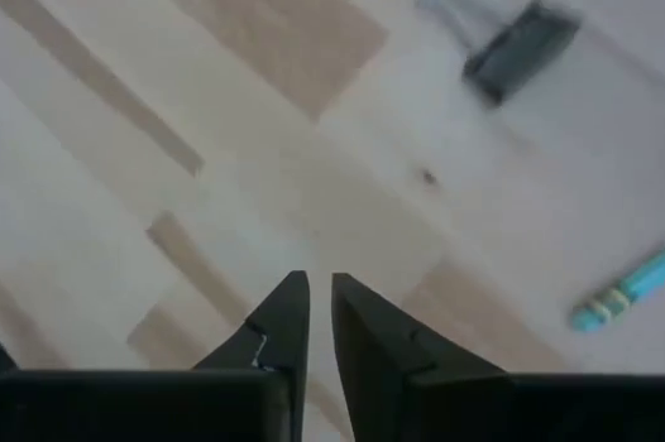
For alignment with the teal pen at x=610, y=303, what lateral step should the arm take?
Best guess: 106 millimetres to the right.
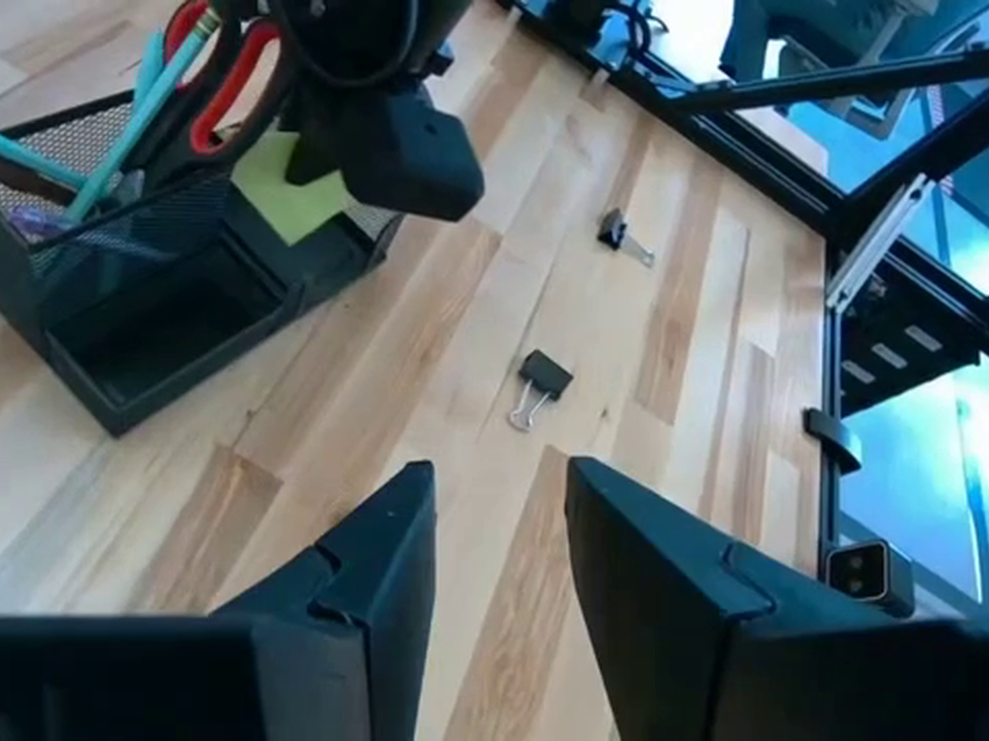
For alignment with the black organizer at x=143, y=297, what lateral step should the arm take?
Best guess: 169 millimetres to the left.
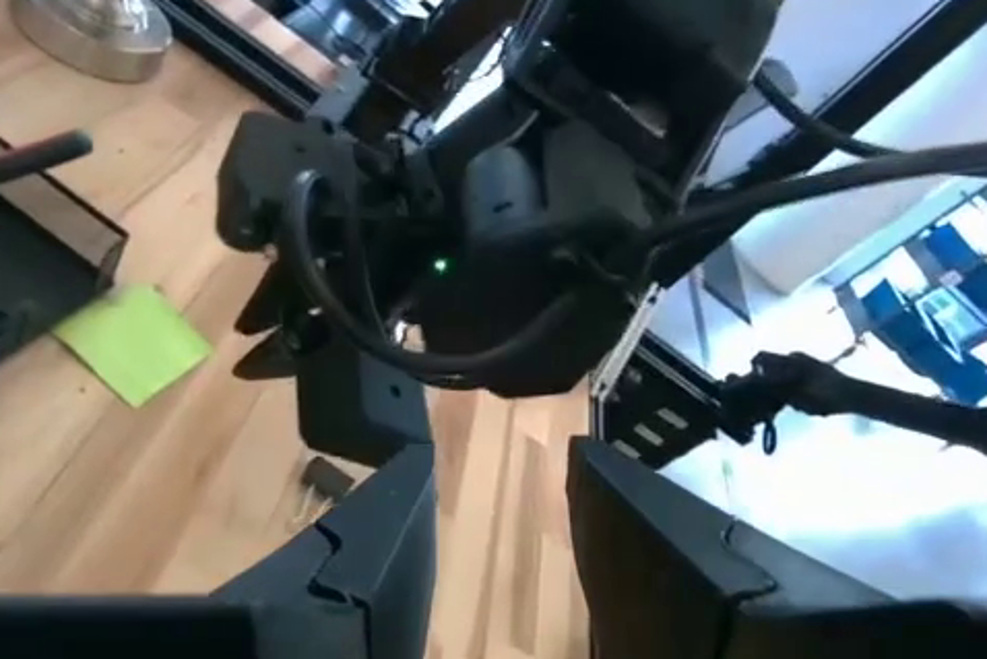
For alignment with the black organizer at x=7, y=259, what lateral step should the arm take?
Best guess: 286 millimetres to the left.
